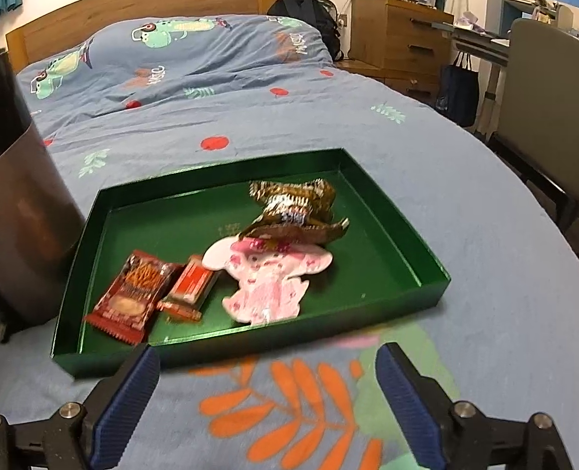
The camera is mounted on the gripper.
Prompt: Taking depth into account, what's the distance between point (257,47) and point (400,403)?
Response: Around 1103 millimetres, point to point.

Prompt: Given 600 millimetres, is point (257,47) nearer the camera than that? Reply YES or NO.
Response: NO.

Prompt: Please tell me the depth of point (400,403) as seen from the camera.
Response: Roughly 87 millimetres from the viewpoint.

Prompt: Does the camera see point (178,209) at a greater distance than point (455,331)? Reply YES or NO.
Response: YES.

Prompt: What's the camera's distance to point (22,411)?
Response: About 138 millimetres from the camera.

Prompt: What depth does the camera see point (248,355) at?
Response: 191 millimetres or so.

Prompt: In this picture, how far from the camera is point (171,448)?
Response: It's 141 millimetres away.

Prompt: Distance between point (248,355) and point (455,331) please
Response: I'd say 158 millimetres.

